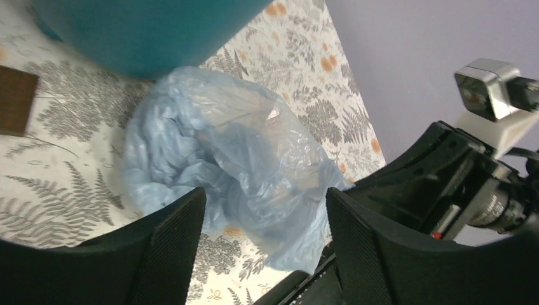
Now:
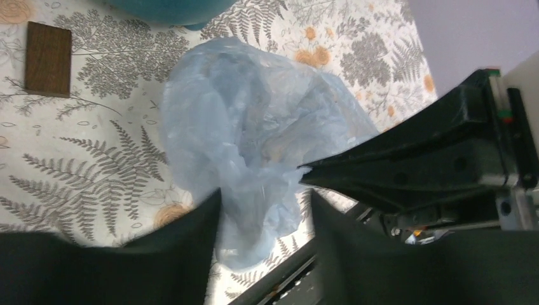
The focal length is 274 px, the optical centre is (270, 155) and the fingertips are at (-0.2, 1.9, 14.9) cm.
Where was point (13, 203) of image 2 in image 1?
out of view
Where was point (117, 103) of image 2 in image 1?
[75, 145]
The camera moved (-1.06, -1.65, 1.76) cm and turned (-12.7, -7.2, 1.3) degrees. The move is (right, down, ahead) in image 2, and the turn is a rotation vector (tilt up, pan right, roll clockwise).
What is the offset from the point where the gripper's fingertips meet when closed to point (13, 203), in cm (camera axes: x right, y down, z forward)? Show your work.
In image 1: out of view, so can't triangulate
Estimated depth ≈ 22.1 cm
Right of the camera ≈ -21.1 cm
Down from the camera ≈ 3.9 cm
Offset = (right, down, depth) - fingertips = (-21.1, 3.9, 22.1) - (-0.2, 1.9, 14.9) = (-20.9, 2.0, 7.2) cm
Between the fingers? no
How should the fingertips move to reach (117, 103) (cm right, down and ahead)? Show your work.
In image 1: (75, 145)
Lens distortion: small
With the camera's turn undone = (75, 145) rotated by (12.7, 7.2, -1.3) degrees = (117, 90)
Disparity in y = 90 - 103 = -13 px
Pixels from centre = 90 - 155 = -65 px
Depth = (focal length * move down - pixels from centre * move ahead) / disparity = (274 * (-1.65) - (-65) * 1.76) / (-13) = (-452.1 - (-114.4)) / (-13) = -337.7 / (-13) = 26.0 cm
Right of the camera ≈ -14.7 cm
Down from the camera ≈ -4.9 cm
Offset = (right, down, depth) - fingertips = (-14.7, -4.9, 26.0) - (-0.2, 1.9, 14.9) = (-14.5, -6.8, 11.1) cm
Between the fingers? no
